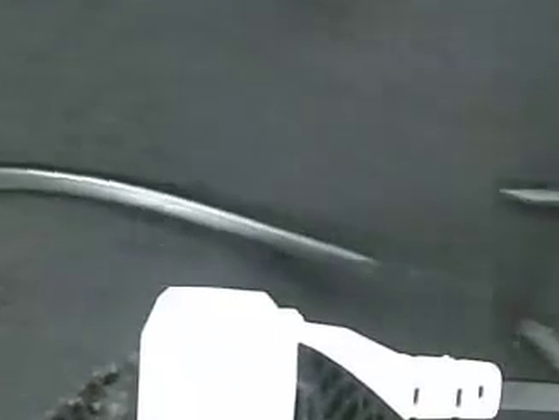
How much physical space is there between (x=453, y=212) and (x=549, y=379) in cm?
5.3

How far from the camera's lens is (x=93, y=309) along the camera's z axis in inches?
6.59

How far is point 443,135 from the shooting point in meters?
0.180

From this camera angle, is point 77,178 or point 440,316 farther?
point 440,316

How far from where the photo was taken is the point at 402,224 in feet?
0.595

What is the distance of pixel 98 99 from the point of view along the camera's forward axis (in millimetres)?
161

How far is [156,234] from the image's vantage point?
0.551ft

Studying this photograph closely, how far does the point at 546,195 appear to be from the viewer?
0.188 meters

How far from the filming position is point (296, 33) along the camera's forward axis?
16.8cm

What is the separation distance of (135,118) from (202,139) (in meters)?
0.015

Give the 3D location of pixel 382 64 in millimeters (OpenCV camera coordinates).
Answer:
(22, -32, 174)

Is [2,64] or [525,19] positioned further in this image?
[525,19]

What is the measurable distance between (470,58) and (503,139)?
0.066ft

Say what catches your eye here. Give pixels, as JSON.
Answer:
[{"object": "small white connector", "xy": [443, 386]}]

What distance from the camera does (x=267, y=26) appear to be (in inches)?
6.56

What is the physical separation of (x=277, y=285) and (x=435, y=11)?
70 mm

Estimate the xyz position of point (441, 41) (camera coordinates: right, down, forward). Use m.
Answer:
(0.036, -0.037, 0.176)
